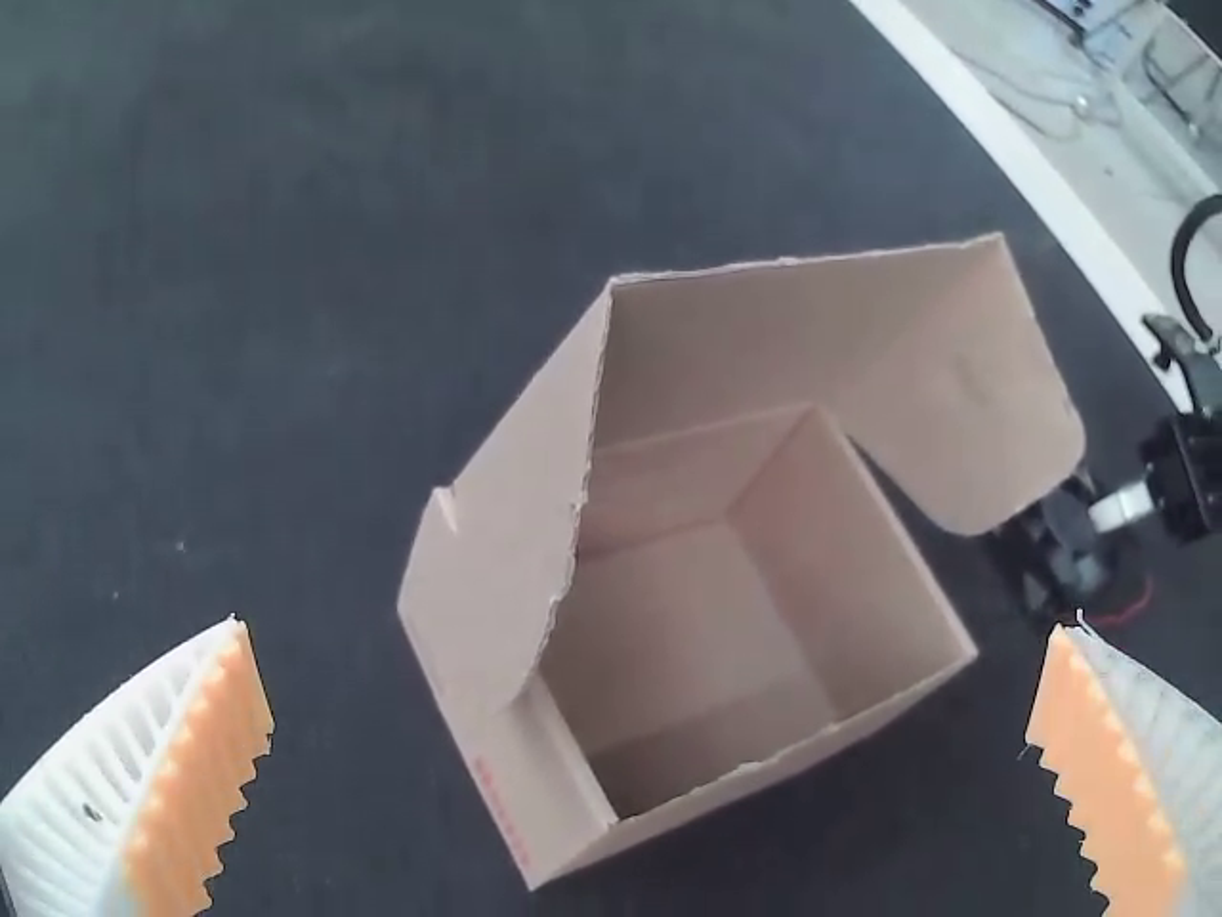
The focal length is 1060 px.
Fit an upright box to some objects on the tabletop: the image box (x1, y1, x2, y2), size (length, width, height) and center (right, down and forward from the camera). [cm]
- open cardboard box: [399, 237, 1085, 886], [22.4, 13.1, 20.9], [4.4, 3.7, 35.3] cm

